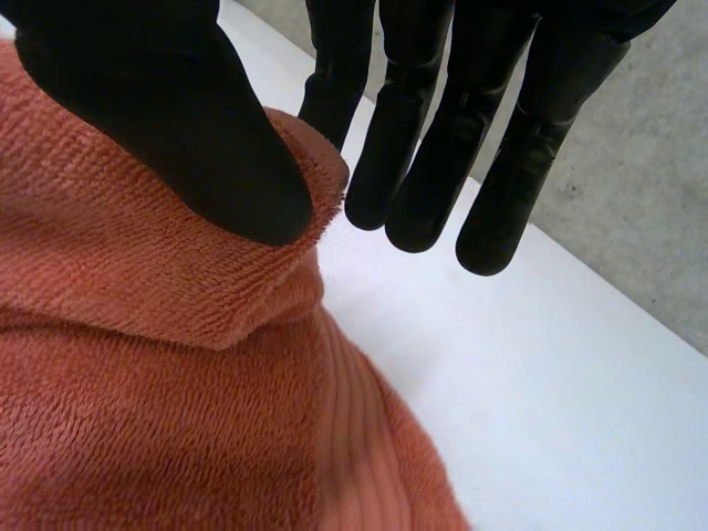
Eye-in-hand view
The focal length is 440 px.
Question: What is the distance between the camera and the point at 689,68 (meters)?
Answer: 0.54

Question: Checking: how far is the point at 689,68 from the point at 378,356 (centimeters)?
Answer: 54

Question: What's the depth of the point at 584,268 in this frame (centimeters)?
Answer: 64

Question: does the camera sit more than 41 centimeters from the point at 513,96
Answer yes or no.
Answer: Yes.

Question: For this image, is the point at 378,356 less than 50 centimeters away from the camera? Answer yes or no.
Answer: Yes.

